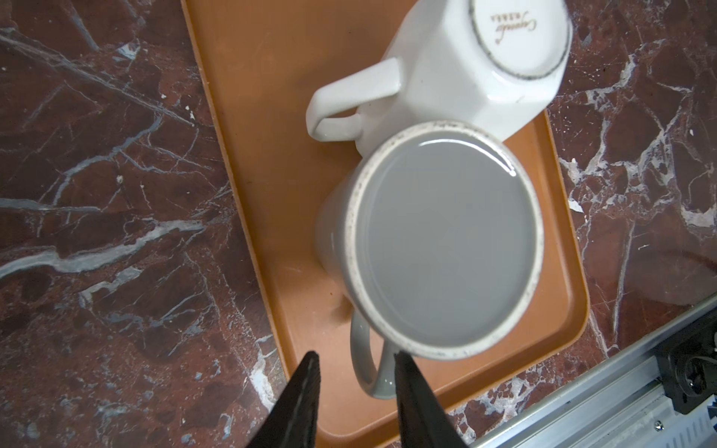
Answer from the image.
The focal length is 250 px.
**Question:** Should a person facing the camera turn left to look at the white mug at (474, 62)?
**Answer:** yes

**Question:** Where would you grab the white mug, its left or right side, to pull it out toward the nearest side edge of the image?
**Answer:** right

